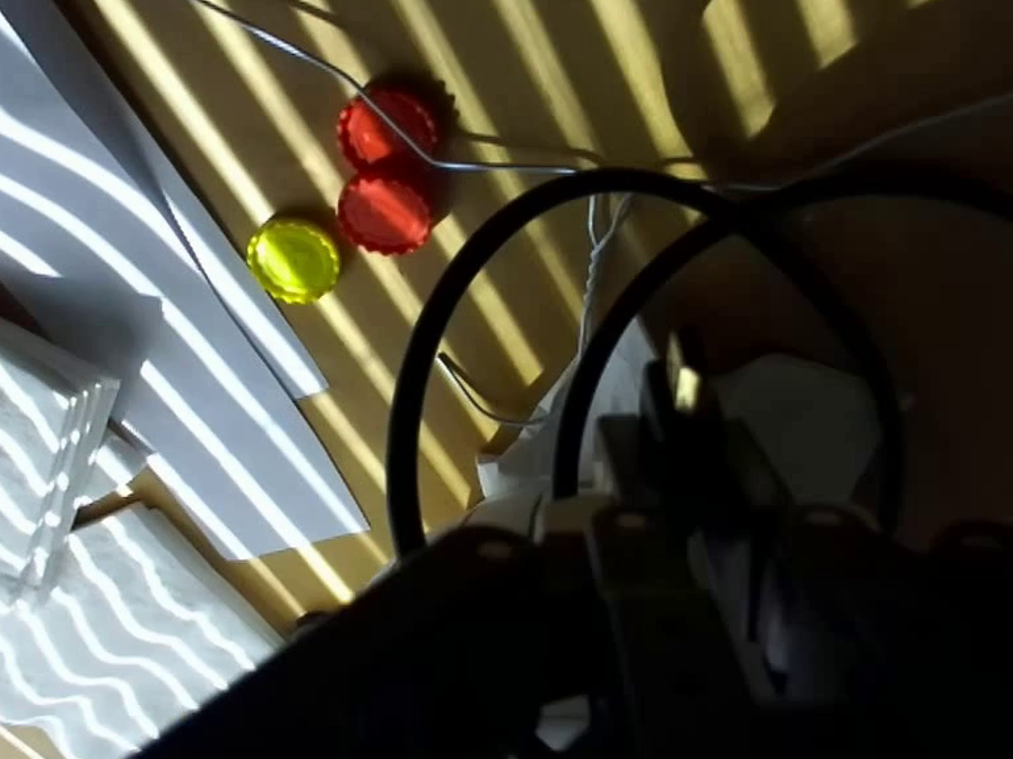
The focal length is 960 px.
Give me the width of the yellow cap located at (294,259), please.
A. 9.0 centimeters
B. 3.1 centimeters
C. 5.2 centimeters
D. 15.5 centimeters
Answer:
B
